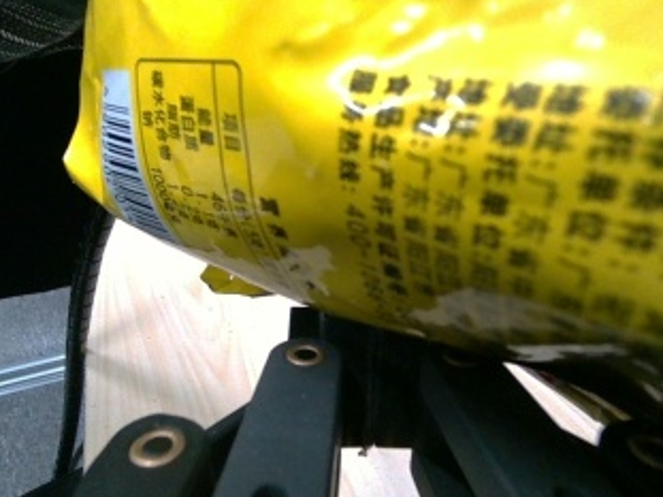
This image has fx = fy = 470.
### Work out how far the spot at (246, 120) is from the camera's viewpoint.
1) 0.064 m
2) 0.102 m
1) 0.064 m

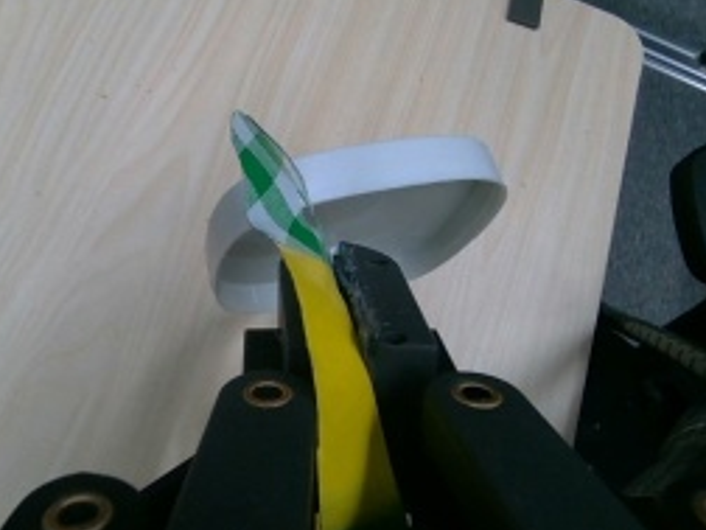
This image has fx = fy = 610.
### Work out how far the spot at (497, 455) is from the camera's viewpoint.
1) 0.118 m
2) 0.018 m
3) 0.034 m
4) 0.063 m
4) 0.063 m

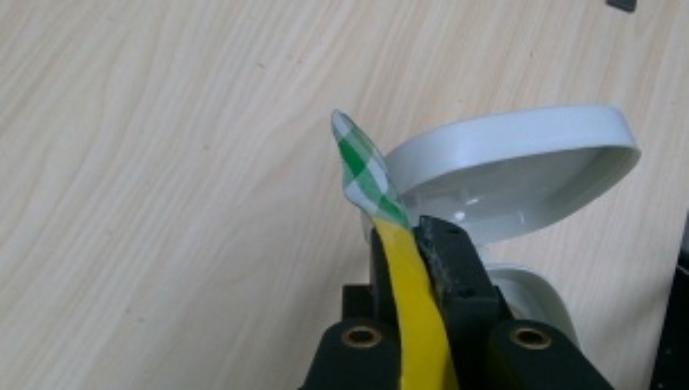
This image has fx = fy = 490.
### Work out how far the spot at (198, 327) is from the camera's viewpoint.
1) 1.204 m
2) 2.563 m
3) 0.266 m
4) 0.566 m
3) 0.266 m

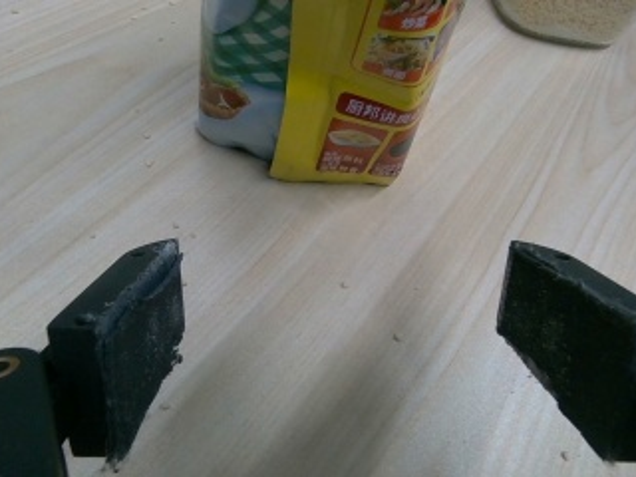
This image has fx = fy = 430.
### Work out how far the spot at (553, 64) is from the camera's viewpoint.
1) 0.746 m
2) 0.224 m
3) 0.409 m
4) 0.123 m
2) 0.224 m

